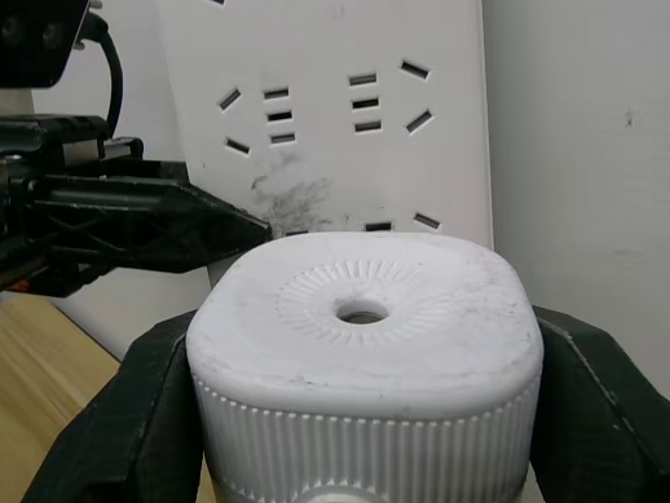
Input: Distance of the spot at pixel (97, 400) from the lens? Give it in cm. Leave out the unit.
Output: 6.6
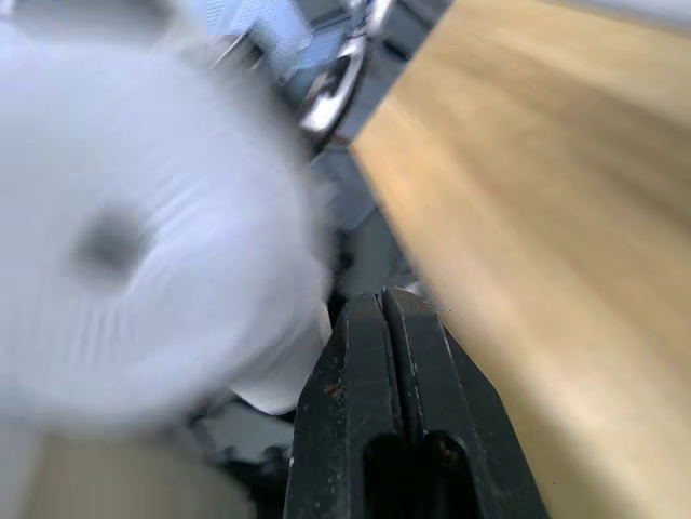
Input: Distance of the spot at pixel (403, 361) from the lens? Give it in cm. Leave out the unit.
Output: 6.8
